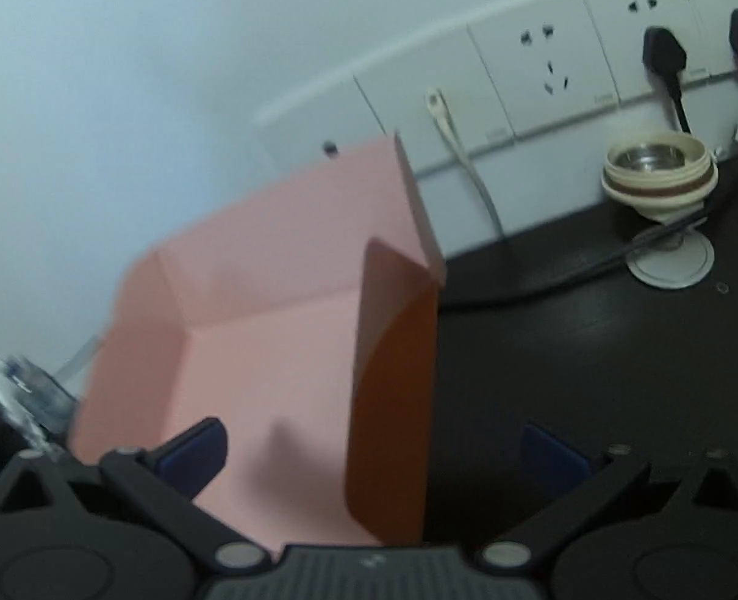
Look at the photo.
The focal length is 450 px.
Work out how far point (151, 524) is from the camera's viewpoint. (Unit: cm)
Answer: Around 6.3 cm.
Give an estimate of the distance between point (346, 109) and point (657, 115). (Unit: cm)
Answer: Around 22.7 cm.
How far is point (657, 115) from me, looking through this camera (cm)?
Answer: Around 25.9 cm.
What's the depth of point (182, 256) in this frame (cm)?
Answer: Around 23.6 cm.
